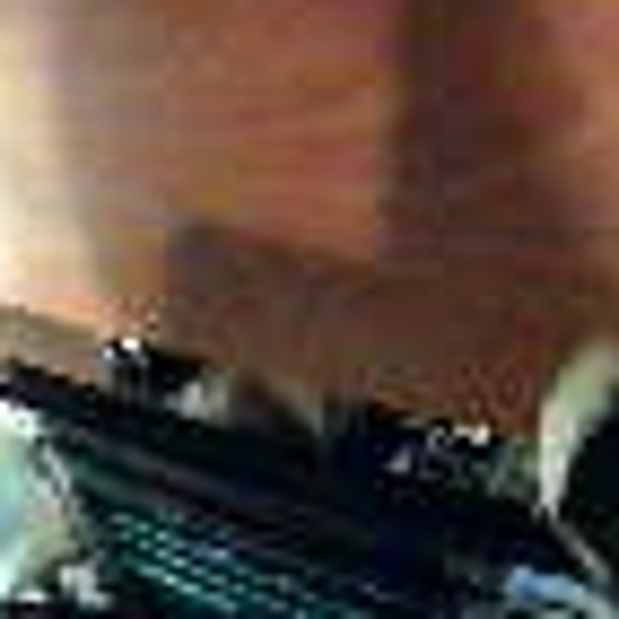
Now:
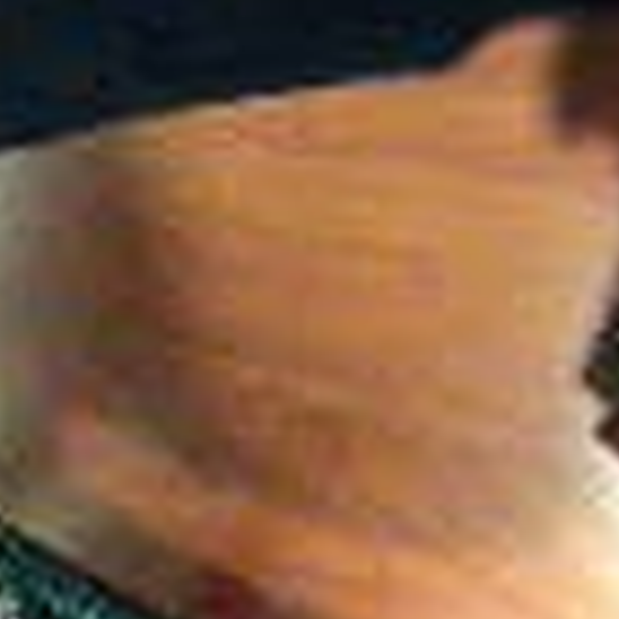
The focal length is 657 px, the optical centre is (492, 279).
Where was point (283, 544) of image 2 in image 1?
out of view
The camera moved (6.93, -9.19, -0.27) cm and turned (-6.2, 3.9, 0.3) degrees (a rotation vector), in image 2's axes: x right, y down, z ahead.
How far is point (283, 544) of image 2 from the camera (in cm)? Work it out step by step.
Match in image 1: out of view, so can't triangulate
Depth ≈ 13.3 cm
